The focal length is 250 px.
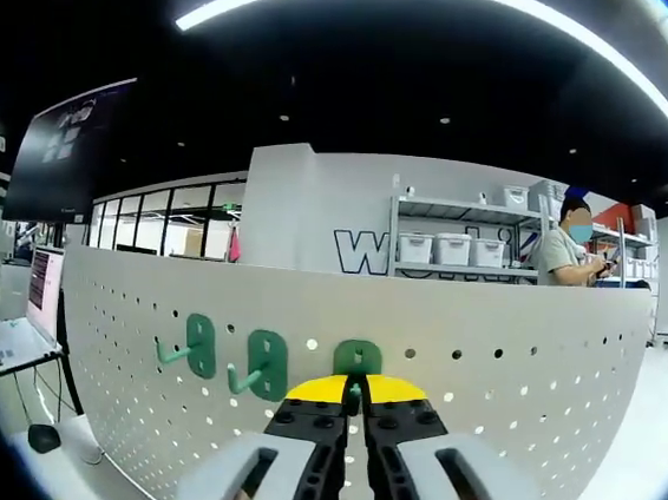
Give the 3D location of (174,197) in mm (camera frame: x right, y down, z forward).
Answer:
(-2766, -914, 3596)

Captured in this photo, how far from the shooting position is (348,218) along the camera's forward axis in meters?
2.687

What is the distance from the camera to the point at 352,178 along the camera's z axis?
2751 mm

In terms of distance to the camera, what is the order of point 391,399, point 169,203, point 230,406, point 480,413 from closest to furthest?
point 391,399 → point 480,413 → point 230,406 → point 169,203

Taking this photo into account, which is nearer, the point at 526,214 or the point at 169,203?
the point at 526,214

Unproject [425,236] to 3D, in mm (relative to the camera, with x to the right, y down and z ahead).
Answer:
(752, -115, 1962)

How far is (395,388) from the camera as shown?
0.293 feet

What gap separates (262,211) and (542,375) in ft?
9.302

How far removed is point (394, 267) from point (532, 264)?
1564mm

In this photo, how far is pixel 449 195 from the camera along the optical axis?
250.4 centimetres

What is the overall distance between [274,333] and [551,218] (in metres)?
2.736

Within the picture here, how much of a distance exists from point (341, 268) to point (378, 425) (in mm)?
2570

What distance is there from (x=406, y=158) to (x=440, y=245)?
127.8 cm

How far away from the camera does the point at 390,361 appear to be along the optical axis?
117 millimetres

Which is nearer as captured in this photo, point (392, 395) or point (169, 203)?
point (392, 395)

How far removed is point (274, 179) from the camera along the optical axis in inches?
108.85

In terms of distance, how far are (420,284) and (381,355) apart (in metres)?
0.042

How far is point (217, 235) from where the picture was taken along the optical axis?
11.129 feet

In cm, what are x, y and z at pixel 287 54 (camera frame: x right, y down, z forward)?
(-45.1, -173.9, 169.4)

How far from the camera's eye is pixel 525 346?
103mm

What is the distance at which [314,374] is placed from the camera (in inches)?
4.85

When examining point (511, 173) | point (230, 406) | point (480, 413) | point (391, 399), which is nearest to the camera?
point (391, 399)

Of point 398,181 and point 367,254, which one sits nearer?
point 398,181
